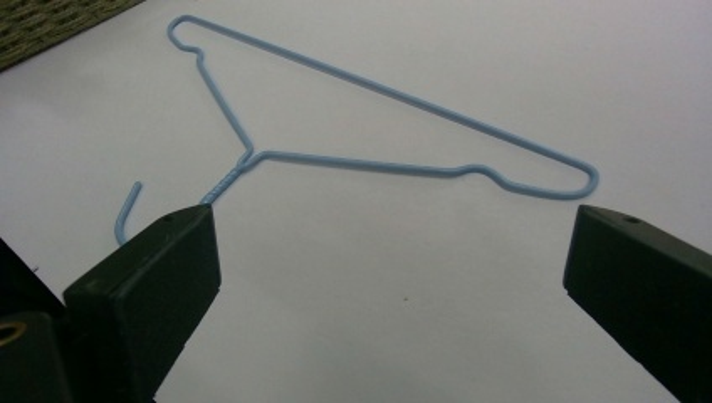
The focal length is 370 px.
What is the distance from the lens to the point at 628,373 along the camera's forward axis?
0.164 m

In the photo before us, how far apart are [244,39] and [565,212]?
0.304 meters

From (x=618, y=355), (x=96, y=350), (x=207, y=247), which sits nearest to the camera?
(x=96, y=350)

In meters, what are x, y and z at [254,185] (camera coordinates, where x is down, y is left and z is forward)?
(-0.010, 0.066, 0.240)

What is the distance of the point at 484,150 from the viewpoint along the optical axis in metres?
0.244

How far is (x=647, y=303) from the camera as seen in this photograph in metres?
0.072

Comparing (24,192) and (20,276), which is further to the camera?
(24,192)

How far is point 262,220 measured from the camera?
0.736ft

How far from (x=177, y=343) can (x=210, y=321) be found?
0.426ft

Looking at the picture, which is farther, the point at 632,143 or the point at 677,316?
the point at 632,143

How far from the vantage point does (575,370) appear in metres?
0.167

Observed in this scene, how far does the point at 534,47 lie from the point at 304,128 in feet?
0.672

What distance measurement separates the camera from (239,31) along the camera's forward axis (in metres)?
0.348

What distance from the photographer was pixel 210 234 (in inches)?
3.44

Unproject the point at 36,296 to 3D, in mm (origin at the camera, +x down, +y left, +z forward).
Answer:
(54, 182, 206)

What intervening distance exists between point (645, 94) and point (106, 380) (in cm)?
34.2

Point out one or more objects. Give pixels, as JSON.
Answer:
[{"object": "hanger", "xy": [251, 155]}]

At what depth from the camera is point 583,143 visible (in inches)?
9.53
